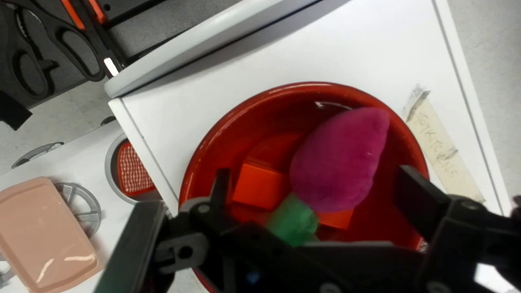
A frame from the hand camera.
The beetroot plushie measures 2.0 inches across.
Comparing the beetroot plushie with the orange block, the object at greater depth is the orange block.
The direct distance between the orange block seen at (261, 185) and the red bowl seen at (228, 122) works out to 2.5 inches.
